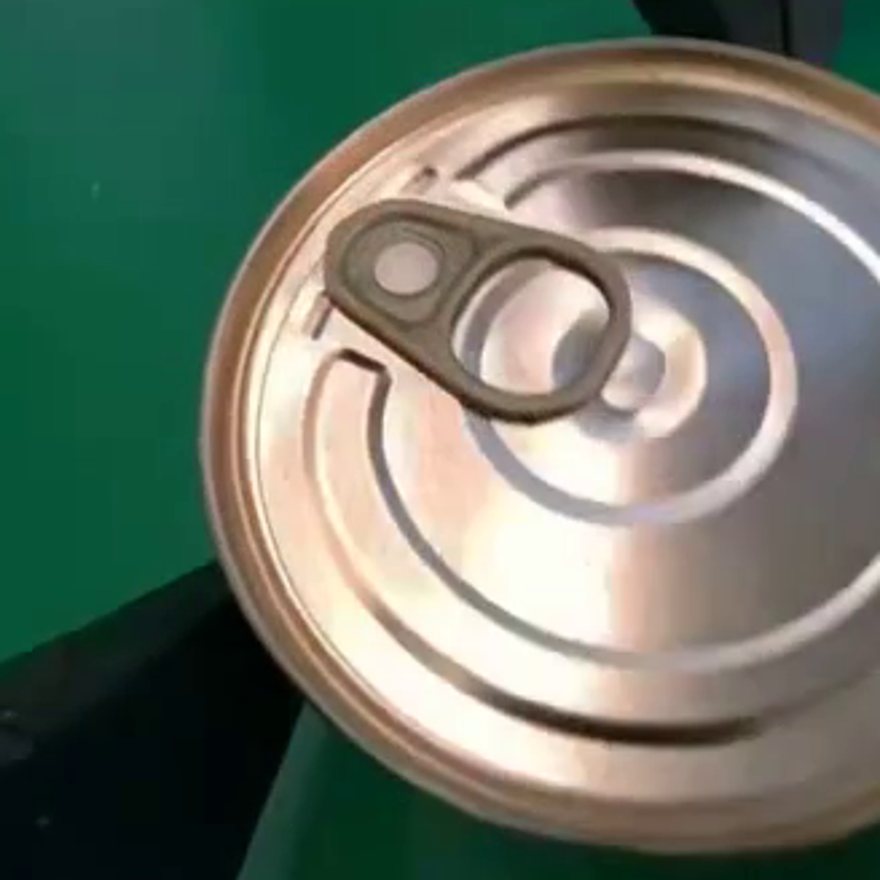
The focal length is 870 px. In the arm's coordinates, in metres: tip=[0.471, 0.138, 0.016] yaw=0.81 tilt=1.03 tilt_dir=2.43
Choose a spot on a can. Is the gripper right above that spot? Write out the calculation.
Can: at (658, 460)
Where the gripper would land: (639, 556)
Error right in the image: about 0.001 m
Error up in the image: about -0.003 m
Image right, in the arm's axes = (cos(yaw), sin(yaw)) = (cos(0.81), sin(0.81)) = (0.689, 0.724)
Image up, in the arm's axes = (-sin(yaw), cos(yaw)) = (-0.724, 0.689)
Move = error right * image right + error up * image up = 0.001 * (0.689, 0.724) + (-0.003) * (-0.724, 0.689) = (0.003, -0.001) m
New position = tip + move = (0.471, 0.138) + (0.003, -0.001) = (0.474, 0.137) m
Length of the move = sqrt(0.003^2 + (-0.001)^2) = 0.003 m
Lined up (within 0.02 m)? 0.003 < 0.02, so yes
